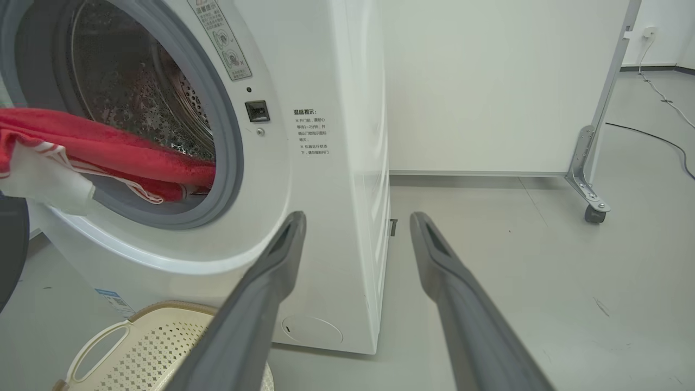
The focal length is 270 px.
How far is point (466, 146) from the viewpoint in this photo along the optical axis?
0.75m

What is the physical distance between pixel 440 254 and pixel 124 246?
45.7 centimetres

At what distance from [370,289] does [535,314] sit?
34.1cm

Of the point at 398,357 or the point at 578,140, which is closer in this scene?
the point at 398,357

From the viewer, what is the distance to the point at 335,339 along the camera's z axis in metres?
0.41

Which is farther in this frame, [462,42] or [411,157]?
[411,157]

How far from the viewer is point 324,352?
460 mm

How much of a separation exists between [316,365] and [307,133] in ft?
1.27

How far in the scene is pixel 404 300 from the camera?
20.81 inches

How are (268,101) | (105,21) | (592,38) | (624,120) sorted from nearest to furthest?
(268,101)
(105,21)
(592,38)
(624,120)

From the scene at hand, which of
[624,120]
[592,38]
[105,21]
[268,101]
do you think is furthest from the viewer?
[624,120]

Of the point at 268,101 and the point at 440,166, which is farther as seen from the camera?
the point at 440,166

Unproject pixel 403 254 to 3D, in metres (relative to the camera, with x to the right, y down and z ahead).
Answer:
(0.134, 0.086, 0.631)

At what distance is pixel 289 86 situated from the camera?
7.93 inches

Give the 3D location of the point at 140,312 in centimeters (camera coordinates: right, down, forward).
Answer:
(-31.6, 14.6, 40.6)

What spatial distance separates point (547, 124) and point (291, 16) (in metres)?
0.76

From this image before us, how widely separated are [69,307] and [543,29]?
124.9 centimetres

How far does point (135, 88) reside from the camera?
480 mm

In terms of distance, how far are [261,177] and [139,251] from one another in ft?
0.82

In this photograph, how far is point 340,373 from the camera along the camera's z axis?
428mm

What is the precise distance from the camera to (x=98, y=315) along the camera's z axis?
0.57m

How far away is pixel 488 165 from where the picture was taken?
0.77 m

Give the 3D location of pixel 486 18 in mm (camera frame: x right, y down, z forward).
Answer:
(311, -444, 577)
